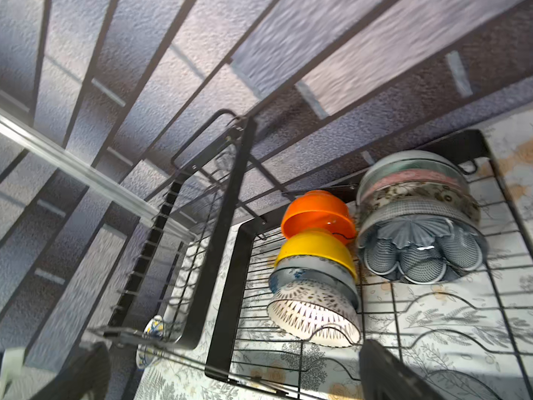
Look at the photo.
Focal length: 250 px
Left of the end effector or right of it, where's the orange bowl @ (x=317, y=210)?
right

Give the horizontal offset in the image from the fingertips to the yellow bowl @ (x=315, y=242). Measure in millimetres.
right 106 millimetres

Estimate the distance between the camera and the orange bowl @ (x=317, y=210). Measure in millimetres.
about 355 millimetres

Forward distance along the gripper's axis, fingertips to the yellow bowl @ (x=315, y=242) in millimetres?
about 216 millimetres

